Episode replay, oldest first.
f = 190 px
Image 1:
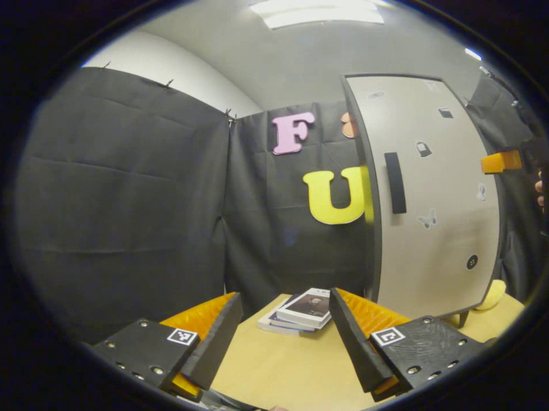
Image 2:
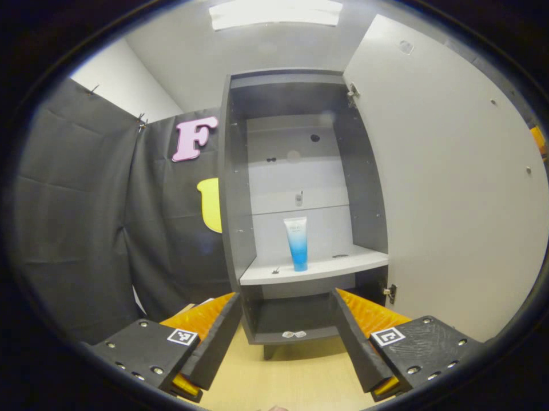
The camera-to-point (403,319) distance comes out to 7.0cm.
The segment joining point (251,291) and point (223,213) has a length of 25.3cm.
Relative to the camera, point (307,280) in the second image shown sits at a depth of 61.0cm.
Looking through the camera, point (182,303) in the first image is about 71.1cm away.
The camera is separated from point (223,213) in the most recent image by 36.8cm.
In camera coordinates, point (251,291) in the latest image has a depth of 43.1cm.
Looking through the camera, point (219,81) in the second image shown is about 188.3cm away.
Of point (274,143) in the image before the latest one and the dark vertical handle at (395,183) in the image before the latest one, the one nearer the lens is the dark vertical handle at (395,183) in the image before the latest one.
